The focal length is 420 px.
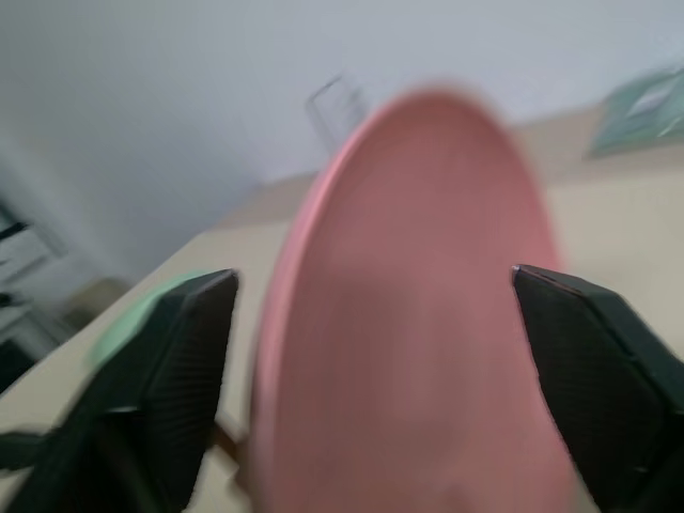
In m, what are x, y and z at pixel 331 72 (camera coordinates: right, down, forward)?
(-0.008, -0.311, 0.709)

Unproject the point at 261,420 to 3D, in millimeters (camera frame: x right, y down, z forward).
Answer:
(-13, 29, 75)

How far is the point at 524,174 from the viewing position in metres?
0.179

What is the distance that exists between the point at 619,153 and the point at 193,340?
456mm

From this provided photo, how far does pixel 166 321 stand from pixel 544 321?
7.2cm

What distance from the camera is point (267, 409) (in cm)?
7.5

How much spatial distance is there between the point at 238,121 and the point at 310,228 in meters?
0.852

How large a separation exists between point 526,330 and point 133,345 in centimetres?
8.0

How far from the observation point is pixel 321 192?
0.085 meters

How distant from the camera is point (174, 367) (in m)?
0.063

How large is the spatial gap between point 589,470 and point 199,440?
6.7 cm

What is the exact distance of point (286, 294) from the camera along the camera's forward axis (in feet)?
0.263

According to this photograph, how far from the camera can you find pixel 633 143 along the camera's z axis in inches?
15.82

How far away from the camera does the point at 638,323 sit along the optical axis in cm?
6.8

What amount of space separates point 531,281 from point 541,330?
11mm

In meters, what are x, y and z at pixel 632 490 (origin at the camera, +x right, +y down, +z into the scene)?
(0.044, 0.035, 0.062)

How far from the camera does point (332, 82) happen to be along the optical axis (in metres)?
0.717

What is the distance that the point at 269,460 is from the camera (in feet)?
0.242
